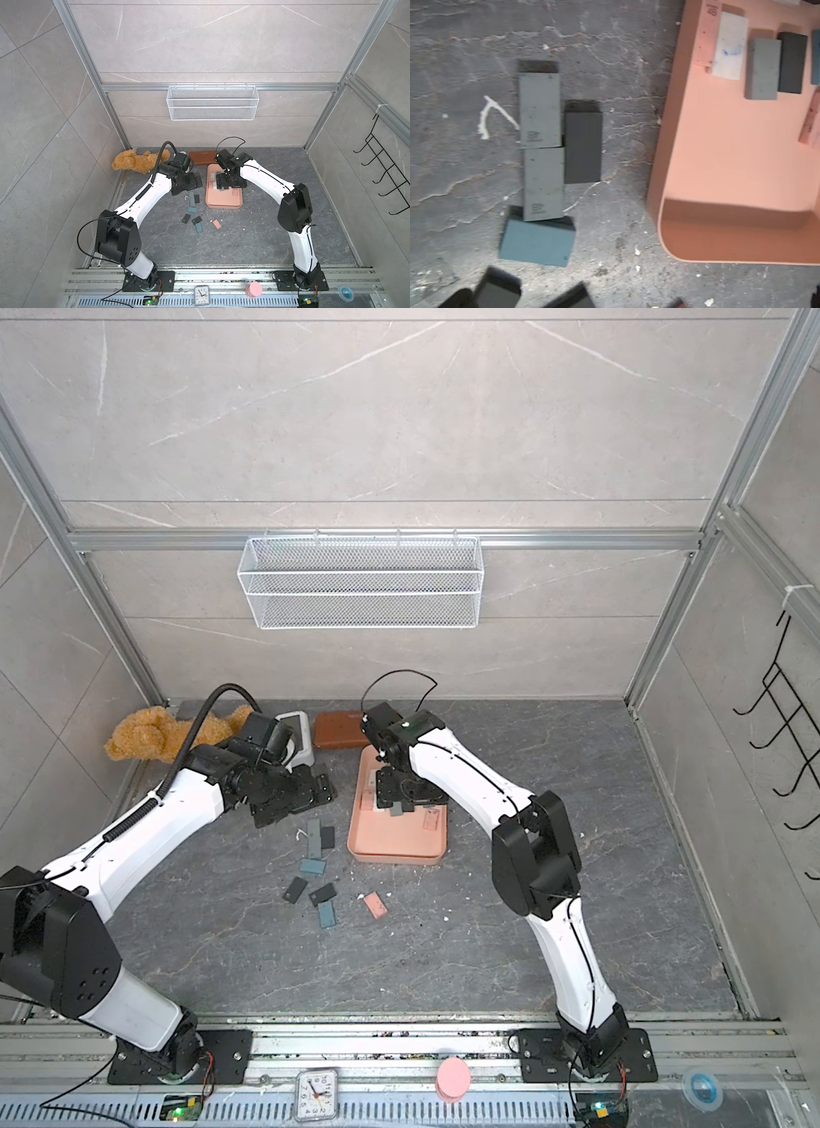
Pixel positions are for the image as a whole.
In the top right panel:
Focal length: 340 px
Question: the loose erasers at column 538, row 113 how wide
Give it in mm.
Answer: 26 millimetres

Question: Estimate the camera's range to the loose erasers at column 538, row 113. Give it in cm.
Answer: 21.1 centimetres

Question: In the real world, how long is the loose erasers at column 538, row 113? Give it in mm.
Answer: 52 millimetres

